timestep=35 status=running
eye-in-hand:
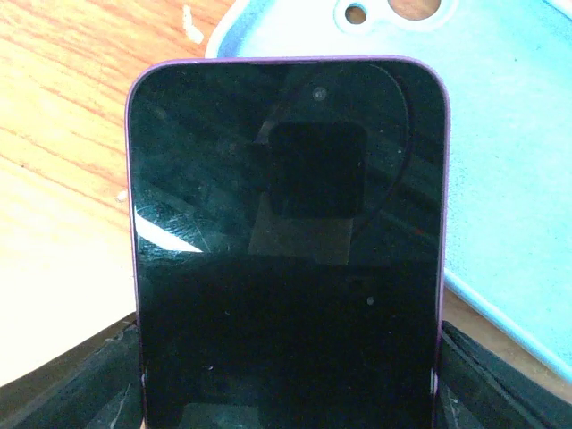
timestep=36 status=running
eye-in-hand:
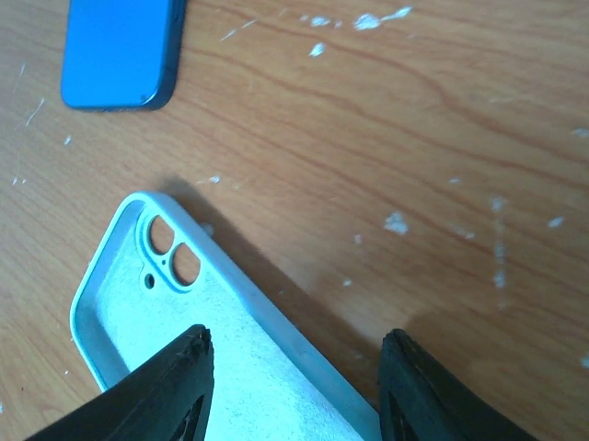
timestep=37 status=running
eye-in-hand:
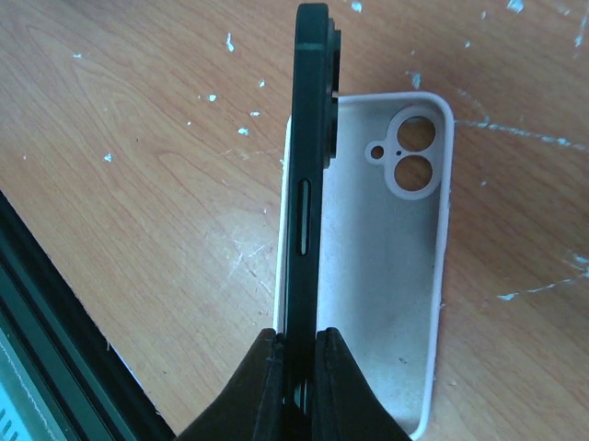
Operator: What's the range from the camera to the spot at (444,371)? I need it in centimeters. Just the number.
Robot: 15.8
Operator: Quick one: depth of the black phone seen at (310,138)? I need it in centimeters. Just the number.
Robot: 7.9
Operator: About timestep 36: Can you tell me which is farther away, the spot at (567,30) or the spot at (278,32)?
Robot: spot at (278,32)
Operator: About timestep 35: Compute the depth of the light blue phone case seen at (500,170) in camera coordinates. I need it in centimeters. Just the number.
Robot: 9.8
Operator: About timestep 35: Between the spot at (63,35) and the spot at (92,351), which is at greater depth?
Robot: spot at (63,35)
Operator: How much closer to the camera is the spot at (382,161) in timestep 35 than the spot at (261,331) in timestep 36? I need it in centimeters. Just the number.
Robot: 3.9
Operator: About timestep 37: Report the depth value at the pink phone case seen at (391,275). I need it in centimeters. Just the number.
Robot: 16.6
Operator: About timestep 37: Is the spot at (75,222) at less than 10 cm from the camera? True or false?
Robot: false
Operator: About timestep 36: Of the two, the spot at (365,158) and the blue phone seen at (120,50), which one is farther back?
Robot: blue phone seen at (120,50)
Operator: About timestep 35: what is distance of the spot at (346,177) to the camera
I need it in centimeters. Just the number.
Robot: 7.5
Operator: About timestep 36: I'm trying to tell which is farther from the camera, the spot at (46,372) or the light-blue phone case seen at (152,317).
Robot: spot at (46,372)
